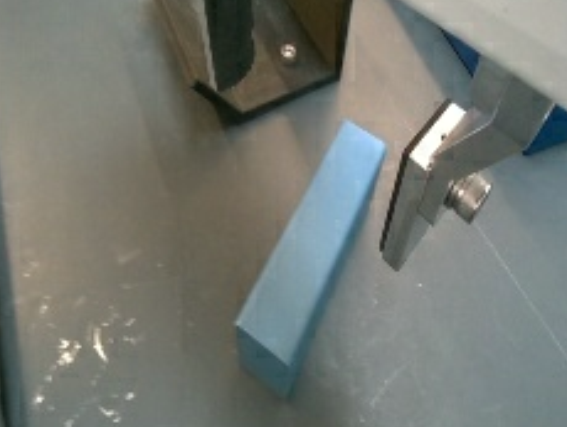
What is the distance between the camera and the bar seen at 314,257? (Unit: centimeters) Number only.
16.6
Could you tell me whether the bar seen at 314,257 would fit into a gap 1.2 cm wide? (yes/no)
no
